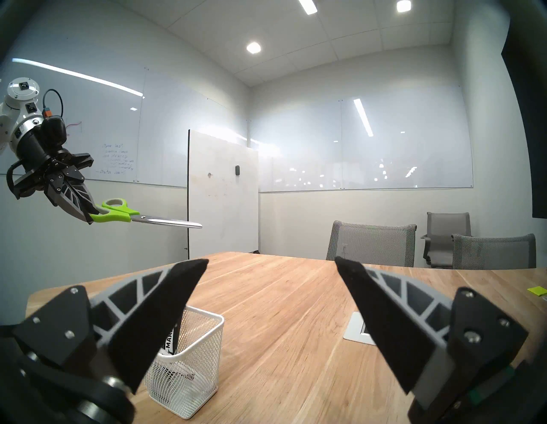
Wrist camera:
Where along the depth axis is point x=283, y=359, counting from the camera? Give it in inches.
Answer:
Roughly 12.5in.
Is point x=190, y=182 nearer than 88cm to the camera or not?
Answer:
No.
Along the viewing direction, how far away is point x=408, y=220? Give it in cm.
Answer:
Roughly 221.6cm.
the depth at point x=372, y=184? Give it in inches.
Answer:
Roughly 95.8in.
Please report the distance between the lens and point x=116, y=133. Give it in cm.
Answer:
Roughly 170.7cm.
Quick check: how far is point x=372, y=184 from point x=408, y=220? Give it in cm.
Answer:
Roughly 58.6cm.
